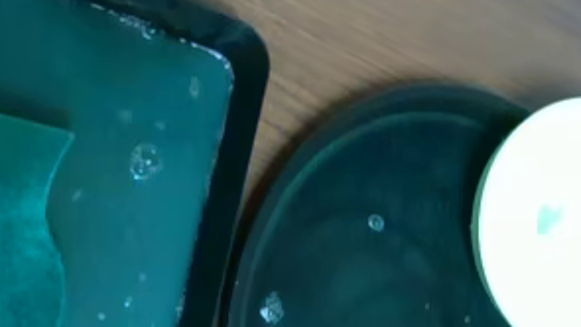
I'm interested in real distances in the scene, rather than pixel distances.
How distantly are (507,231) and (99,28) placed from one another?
30.7cm

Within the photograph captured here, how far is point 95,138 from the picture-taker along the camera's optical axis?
348 millimetres

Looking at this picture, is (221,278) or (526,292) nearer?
(221,278)

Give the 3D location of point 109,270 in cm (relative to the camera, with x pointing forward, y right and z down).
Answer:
(34.0, -10.0, 5.9)

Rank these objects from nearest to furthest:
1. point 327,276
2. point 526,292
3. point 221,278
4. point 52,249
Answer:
point 52,249 < point 221,278 < point 327,276 < point 526,292

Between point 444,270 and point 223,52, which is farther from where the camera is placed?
point 444,270

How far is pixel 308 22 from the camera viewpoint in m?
0.444

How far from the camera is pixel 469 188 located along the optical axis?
1.579 ft

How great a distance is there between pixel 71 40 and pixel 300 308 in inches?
8.24

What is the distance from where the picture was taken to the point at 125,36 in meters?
0.368

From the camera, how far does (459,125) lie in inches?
19.07

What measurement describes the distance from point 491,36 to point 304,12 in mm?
166

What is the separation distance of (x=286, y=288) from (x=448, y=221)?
0.136 metres

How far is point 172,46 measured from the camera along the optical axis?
38.3 centimetres

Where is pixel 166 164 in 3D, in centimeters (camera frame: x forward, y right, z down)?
(36.8, -7.3, 0.1)

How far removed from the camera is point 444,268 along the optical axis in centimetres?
45.8

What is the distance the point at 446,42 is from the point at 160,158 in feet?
0.814

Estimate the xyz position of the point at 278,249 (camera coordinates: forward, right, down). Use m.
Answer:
(0.395, -0.009, 0.052)

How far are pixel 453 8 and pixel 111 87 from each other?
0.925ft

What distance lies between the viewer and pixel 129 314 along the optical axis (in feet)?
1.120

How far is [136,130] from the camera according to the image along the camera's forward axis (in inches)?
14.26

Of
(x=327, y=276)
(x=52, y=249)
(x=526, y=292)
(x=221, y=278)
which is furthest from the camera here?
(x=526, y=292)

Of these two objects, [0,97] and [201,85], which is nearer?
[0,97]
